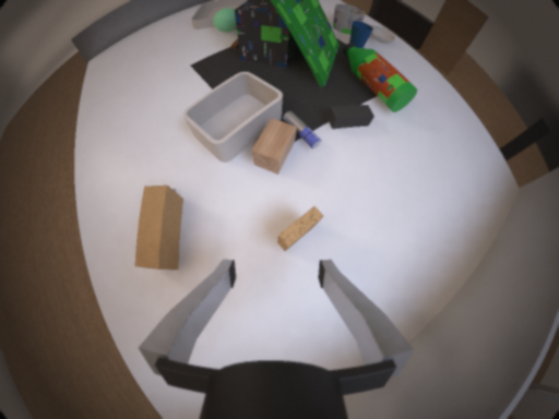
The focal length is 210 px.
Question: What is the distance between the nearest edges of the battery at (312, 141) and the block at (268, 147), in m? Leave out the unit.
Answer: 0.011

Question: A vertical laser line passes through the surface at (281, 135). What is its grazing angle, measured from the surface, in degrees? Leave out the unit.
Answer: 90

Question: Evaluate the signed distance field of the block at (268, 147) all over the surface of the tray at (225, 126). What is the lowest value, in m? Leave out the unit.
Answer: 0.010

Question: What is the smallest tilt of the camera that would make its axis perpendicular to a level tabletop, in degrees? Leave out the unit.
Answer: 16

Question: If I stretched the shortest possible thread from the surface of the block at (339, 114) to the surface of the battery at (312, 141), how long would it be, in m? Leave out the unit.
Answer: 0.035

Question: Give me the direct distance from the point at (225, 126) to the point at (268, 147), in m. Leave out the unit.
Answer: 0.100

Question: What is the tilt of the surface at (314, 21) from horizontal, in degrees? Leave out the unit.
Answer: 58

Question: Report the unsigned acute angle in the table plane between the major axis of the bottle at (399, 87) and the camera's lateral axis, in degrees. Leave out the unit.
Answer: 60

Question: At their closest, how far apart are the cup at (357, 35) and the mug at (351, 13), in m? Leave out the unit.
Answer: 0.043

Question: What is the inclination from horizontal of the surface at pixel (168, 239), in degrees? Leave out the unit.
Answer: 90

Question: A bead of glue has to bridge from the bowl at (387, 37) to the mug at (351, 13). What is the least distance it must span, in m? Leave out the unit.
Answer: 0.019

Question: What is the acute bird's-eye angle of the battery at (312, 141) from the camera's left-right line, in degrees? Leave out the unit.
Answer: 52

